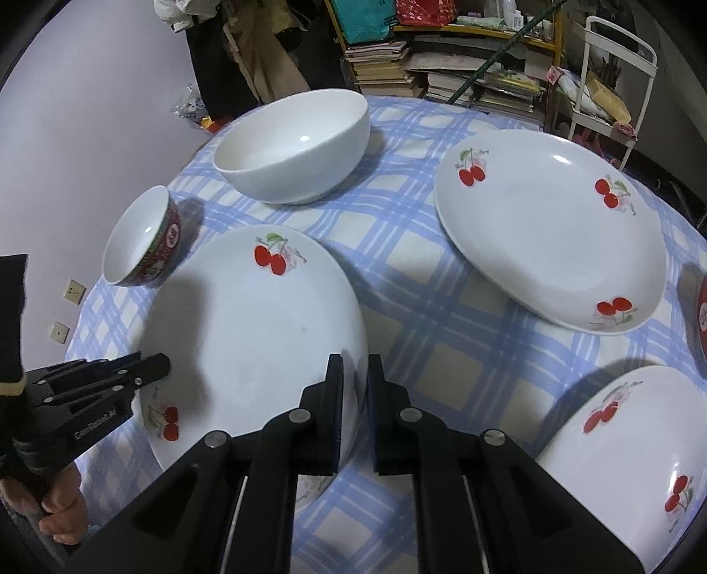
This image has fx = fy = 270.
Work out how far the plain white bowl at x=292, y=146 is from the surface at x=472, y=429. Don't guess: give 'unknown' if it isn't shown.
Estimated: 275 millimetres.
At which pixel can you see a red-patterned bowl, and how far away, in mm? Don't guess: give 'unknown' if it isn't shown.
x=142, y=239, 245 millimetres
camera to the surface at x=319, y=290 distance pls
156 millimetres.
